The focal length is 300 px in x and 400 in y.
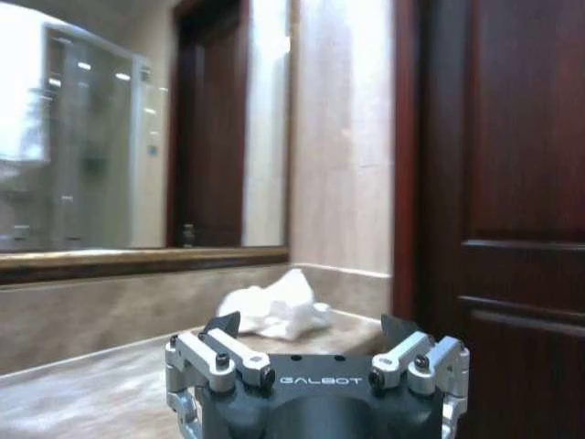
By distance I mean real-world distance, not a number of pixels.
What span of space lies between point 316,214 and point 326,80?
0.39 metres

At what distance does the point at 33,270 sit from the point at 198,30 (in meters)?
1.54

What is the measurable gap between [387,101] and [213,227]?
0.99 m

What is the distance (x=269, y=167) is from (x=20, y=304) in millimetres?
902

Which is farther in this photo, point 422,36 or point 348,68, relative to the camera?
point 348,68

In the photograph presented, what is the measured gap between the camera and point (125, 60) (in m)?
2.03

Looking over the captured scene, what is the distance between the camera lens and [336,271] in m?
1.05

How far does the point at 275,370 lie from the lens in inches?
4.82

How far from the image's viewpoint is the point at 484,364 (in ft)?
2.82

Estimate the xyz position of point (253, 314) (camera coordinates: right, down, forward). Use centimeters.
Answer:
(-10.9, 17.5, 76.7)

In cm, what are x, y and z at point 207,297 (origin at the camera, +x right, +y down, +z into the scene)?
(-24.4, 15.3, 81.9)

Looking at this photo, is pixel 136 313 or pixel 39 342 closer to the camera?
pixel 39 342

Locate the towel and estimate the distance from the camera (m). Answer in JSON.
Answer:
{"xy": [274, 306], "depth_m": 0.770}

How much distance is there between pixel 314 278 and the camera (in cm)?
110.4

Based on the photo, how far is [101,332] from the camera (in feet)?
2.00

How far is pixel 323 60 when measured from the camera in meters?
1.16

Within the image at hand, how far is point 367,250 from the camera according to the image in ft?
3.27

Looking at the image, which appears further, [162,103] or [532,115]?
[162,103]
